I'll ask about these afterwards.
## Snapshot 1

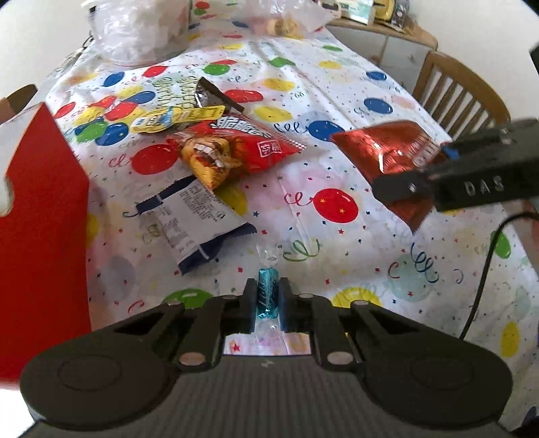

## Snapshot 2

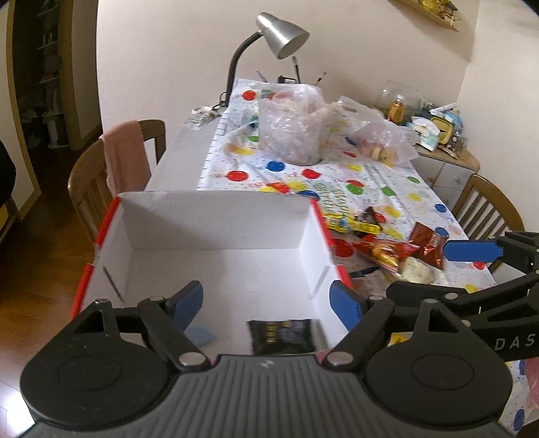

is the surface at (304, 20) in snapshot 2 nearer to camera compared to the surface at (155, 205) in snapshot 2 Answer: no
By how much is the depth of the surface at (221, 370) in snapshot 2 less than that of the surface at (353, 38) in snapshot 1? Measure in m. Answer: 0.558
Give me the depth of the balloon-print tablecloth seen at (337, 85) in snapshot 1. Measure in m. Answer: 0.345
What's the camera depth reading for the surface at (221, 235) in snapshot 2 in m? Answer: 0.376
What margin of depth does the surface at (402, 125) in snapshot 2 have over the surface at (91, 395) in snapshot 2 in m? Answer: 0.902
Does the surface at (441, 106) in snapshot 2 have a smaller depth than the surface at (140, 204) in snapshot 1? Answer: no
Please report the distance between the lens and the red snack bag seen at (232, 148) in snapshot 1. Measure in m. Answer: 0.200
